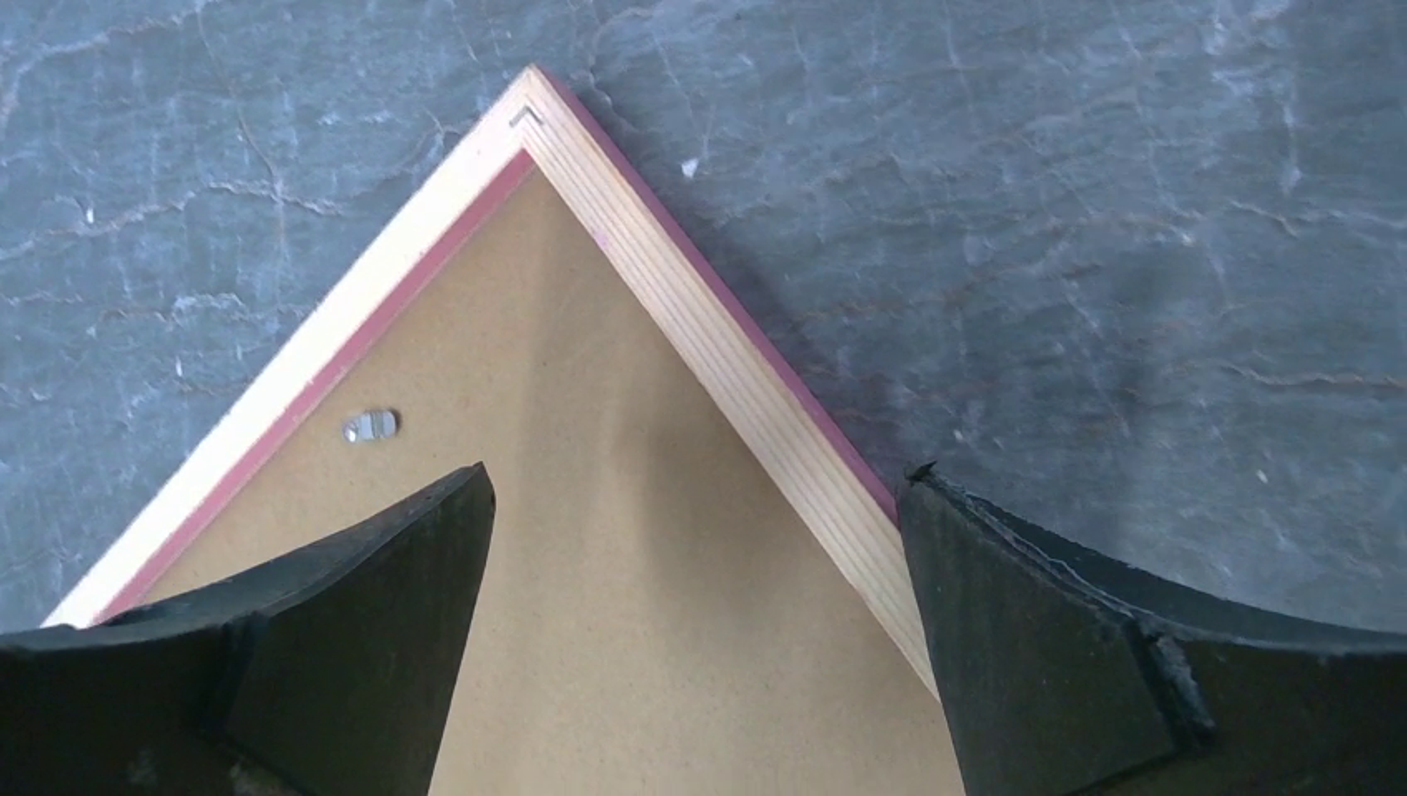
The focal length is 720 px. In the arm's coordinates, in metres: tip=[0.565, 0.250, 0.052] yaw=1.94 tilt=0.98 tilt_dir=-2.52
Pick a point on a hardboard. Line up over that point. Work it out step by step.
Hardboard: at (686, 667)
Where the gripper would land: (739, 472)
Offset right in the picture ~ -0.015 m
Offset up in the picture ~ -0.051 m
Picture right, in the arm's axes = (cos(yaw), sin(yaw)) = (cos(1.94), sin(1.94)) = (-0.361, 0.933)
Picture up, in the arm's axes = (-sin(yaw), cos(yaw)) = (-0.933, -0.361)
Move = offset right * picture right + offset up * picture up = -0.015 * (-0.361, 0.933) + (-0.051) * (-0.933, -0.361) = (0.053, 0.004) m
Goal = tip + move = (0.565, 0.250) + (0.053, 0.004) = (0.618, 0.254) m
Length of the move = sqrt(0.053**2 + 0.004**2) = 0.053 m
Lined up to begin with (within 0.02 m)? 0.053 >= 0.02, so no
